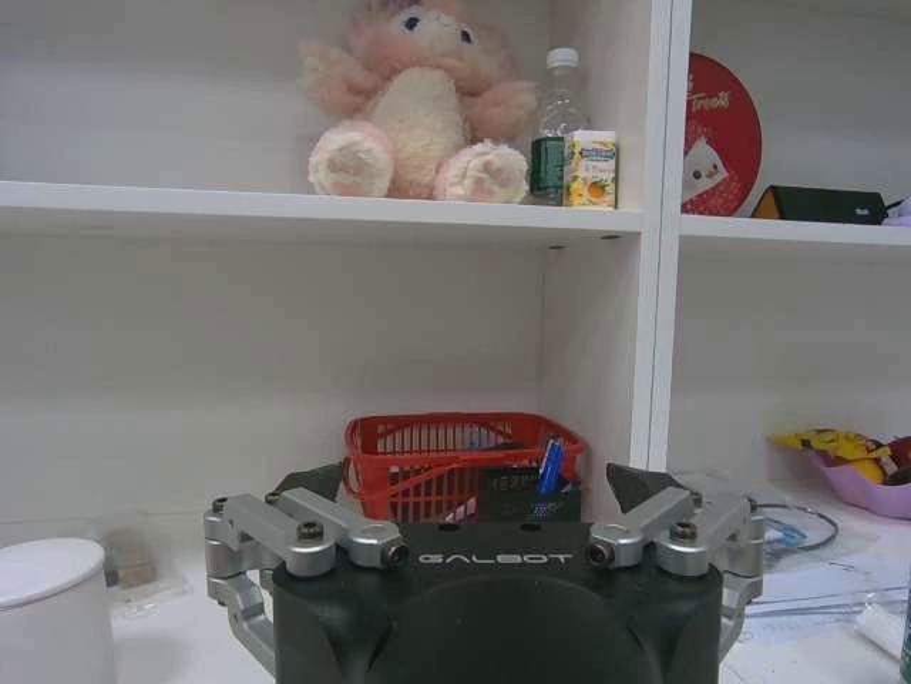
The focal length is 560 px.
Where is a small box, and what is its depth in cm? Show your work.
Position in the image: (590, 160)
Endpoints: (564, 170), (615, 170)
Size in pixels = 615 − 564 = 51 px
True size ≈ 4.8 cm
Depth = focal length × true size / size in pixels = 560 × 4.8 / 51 = 52.7 cm
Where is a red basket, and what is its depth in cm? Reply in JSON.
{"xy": [416, 463], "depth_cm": 52.6}
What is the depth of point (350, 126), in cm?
49.2
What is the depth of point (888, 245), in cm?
56.0
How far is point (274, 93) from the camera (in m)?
0.64
